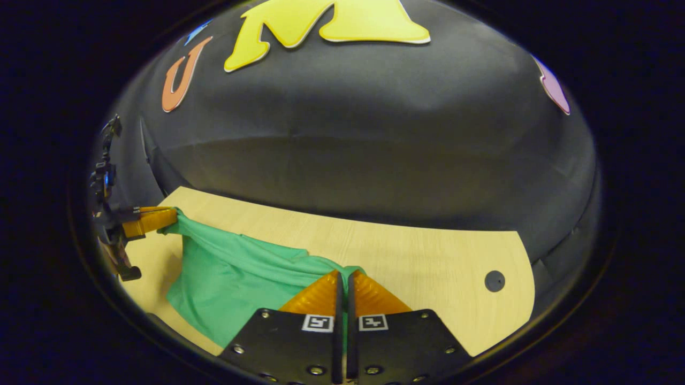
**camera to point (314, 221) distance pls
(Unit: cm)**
Approximately 32.6 cm

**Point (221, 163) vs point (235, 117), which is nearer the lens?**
Point (235, 117)

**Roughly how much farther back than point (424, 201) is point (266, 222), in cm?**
Approximately 5.0 cm

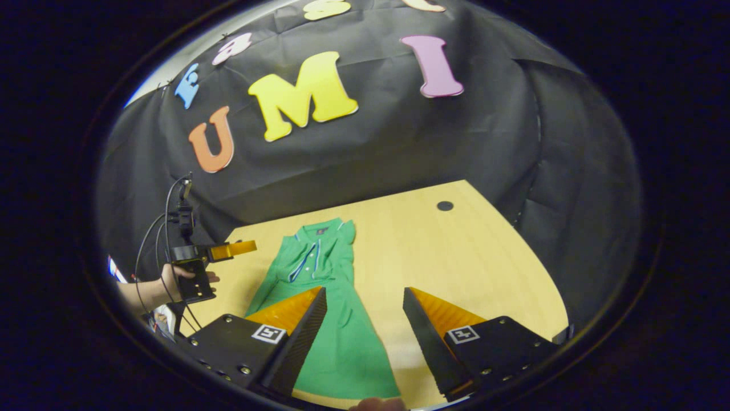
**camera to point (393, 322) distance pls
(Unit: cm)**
Approximately 26.6 cm

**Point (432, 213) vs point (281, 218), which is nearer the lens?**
Point (432, 213)

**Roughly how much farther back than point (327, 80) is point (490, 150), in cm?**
Approximately 9.3 cm

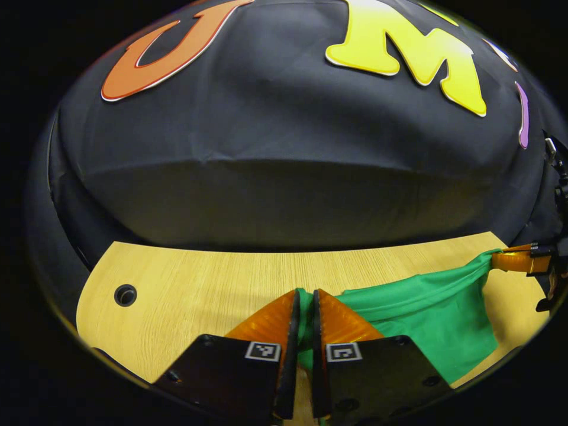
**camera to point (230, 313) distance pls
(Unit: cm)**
Approximately 20.4 cm

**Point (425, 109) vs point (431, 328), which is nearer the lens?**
Point (431, 328)

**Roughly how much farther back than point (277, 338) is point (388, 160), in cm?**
Approximately 15.6 cm

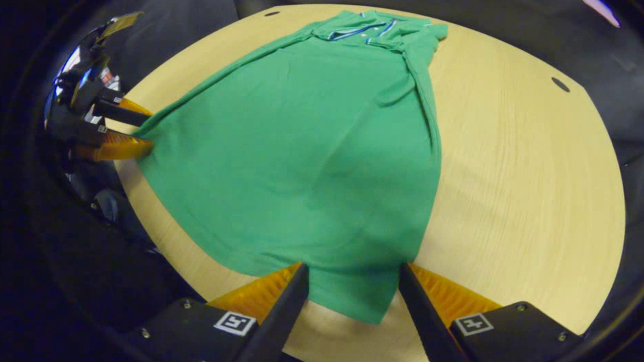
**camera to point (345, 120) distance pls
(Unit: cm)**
Approximately 19.9 cm

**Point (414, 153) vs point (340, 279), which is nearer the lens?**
Point (340, 279)

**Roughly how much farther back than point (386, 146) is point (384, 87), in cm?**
Approximately 4.1 cm

